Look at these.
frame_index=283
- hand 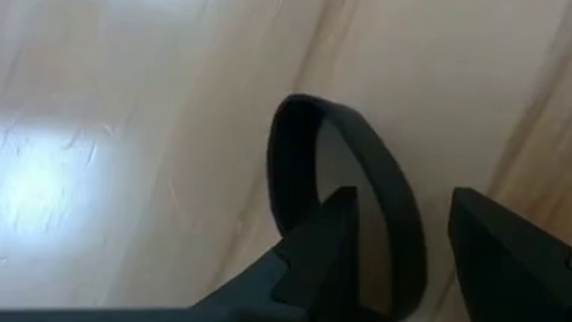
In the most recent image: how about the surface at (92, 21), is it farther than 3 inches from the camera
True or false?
true
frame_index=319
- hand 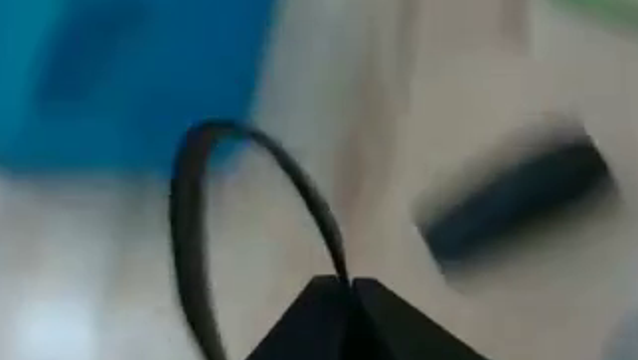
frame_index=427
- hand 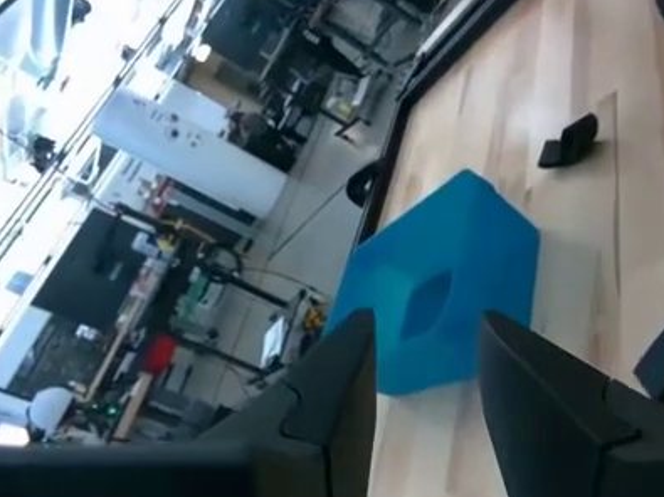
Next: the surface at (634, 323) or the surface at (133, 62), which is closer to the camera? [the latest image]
Pretty sure it's the surface at (634, 323).
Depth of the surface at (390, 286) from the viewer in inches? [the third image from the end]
Close to 4.3 inches.
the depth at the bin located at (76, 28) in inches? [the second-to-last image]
Roughly 14.2 inches from the viewpoint.
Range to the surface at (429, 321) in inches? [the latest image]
It's roughly 17.9 inches from the lens.
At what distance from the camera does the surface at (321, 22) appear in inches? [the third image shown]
Close to 157.1 inches.
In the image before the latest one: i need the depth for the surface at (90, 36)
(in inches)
Depth: 13.8 inches.
